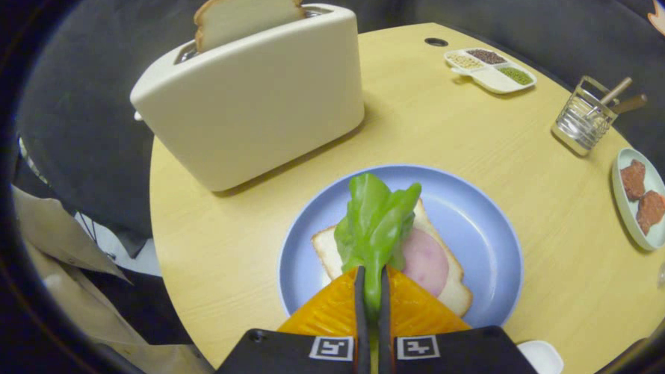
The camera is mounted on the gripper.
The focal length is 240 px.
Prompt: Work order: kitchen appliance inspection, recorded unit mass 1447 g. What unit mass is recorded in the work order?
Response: 1447 g

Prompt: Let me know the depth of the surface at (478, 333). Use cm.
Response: approx. 6.0 cm

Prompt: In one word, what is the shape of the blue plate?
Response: Round

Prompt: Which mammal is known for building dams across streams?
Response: The beaver

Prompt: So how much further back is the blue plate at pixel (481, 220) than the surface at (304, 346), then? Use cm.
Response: approx. 12.2 cm

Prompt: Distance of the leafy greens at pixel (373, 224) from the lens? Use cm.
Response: approx. 14.2 cm

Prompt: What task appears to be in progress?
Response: A sandwich appears to be being assembled with a gripper.

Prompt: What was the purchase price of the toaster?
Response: The photo does not show what the toaster cost.

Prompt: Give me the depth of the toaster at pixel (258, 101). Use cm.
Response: approx. 19.1 cm

